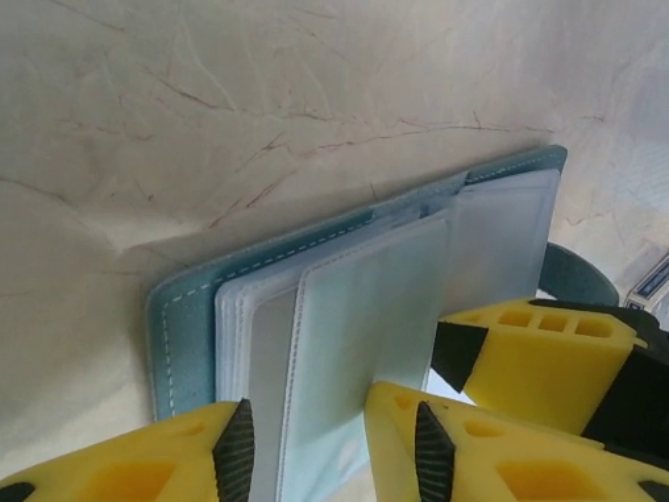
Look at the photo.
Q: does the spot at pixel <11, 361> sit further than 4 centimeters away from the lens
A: yes
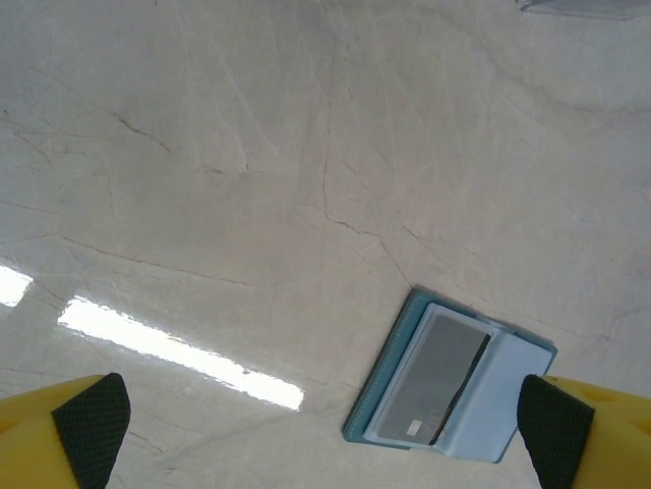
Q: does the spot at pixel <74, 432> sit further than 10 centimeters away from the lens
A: no
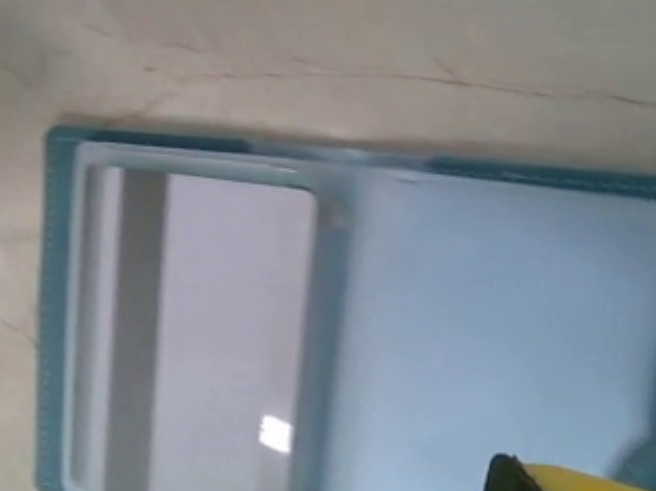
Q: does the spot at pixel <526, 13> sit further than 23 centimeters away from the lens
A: no
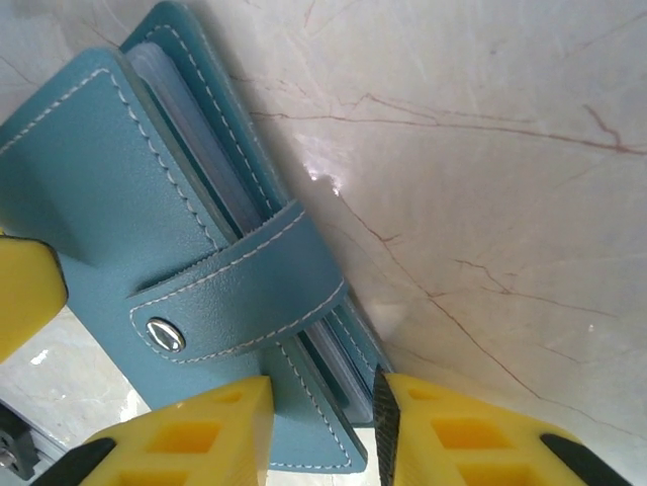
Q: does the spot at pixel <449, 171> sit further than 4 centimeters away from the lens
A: yes
